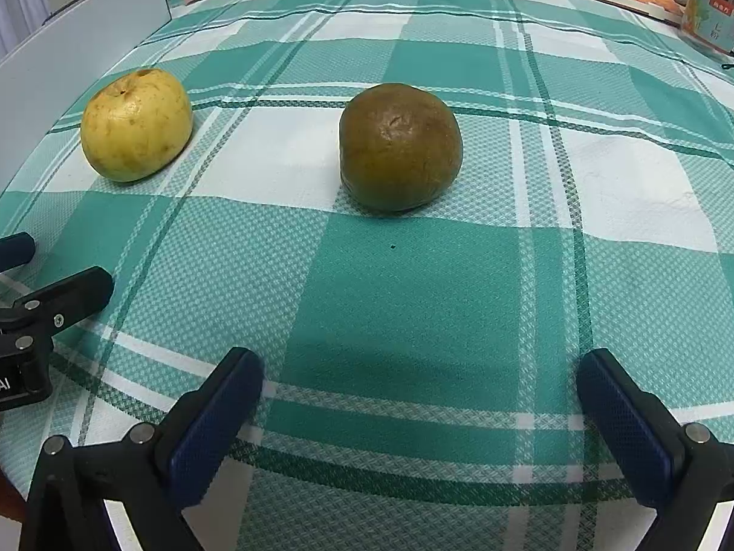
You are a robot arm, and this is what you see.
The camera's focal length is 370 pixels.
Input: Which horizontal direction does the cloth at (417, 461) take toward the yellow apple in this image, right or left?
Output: Left
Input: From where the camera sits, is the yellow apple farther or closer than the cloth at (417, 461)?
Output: Farther
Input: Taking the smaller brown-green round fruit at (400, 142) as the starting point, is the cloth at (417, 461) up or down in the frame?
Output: Down
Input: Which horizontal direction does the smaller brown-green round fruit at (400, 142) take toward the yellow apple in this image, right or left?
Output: Left
